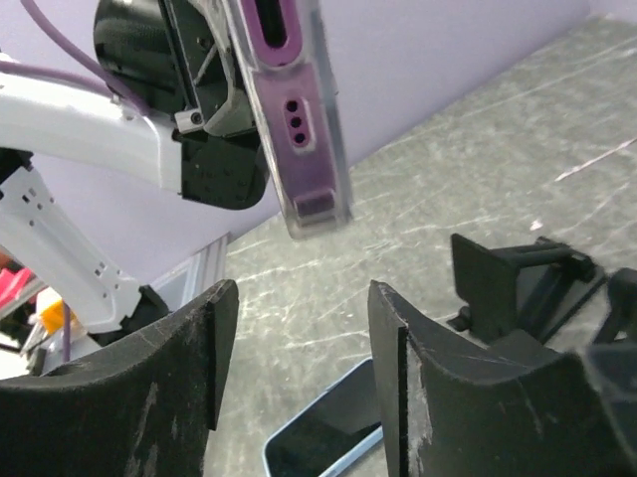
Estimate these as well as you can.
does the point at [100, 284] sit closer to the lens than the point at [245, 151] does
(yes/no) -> No
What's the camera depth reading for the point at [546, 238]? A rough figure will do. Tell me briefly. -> About 425 millimeters.
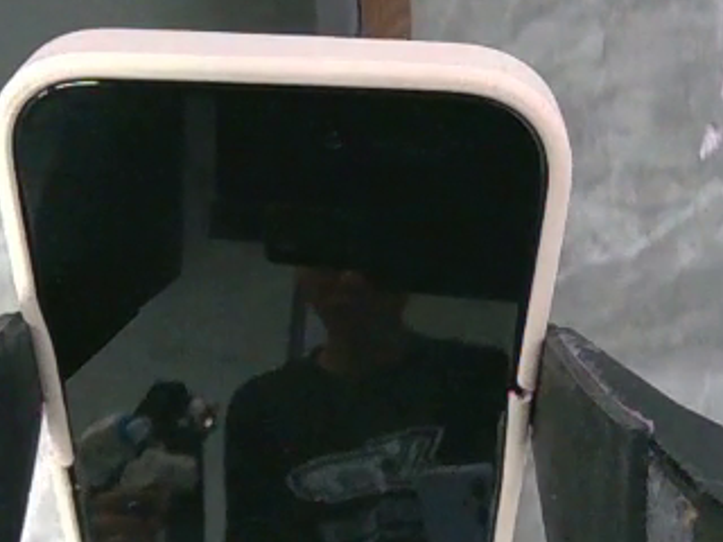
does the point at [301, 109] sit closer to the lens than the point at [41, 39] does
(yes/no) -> Yes
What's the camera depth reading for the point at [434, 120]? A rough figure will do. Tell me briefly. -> About 120 millimeters.
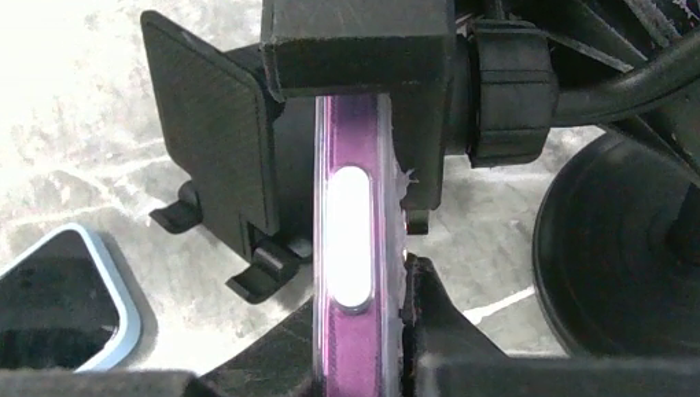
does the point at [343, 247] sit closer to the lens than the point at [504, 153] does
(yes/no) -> Yes
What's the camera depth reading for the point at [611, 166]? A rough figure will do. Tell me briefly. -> About 215 millimeters.
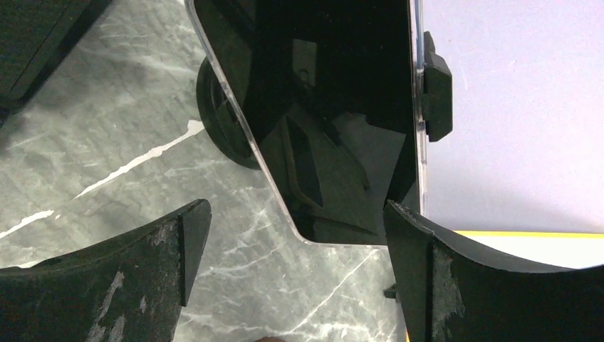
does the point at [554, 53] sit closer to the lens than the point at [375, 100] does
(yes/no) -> No
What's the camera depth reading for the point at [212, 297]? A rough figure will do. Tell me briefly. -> About 225 millimeters.
